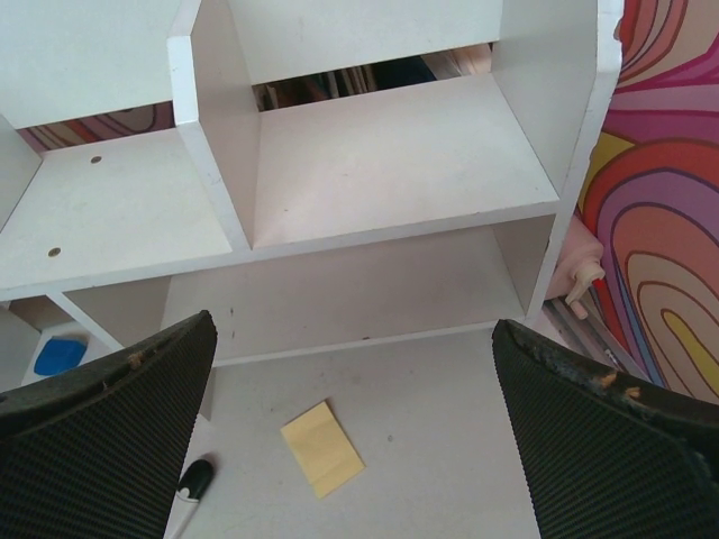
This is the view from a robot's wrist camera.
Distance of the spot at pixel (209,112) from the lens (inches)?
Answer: 8.4in
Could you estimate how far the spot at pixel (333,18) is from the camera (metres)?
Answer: 0.291m
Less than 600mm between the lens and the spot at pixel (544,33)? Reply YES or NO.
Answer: YES
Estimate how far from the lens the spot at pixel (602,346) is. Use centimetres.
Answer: 49.3cm
